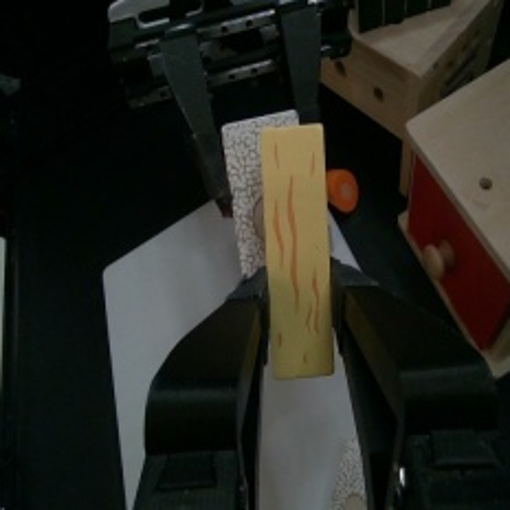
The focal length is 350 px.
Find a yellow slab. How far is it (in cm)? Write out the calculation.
Pixel: (293, 168)
Edge pixels: (266, 253), (327, 250)
Size in pixels = sqrt((327 - 266)^2 + (253 - 250)^2) = 61 px
Actual size: about 2.3 cm
Depth = focal length * actual size / size in pixels = 350 * 2.3 / 61 = 13.2 cm
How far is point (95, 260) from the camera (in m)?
0.435
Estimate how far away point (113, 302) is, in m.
0.397
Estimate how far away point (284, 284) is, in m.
0.133
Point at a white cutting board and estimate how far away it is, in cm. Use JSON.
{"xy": [154, 295], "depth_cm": 38.8}
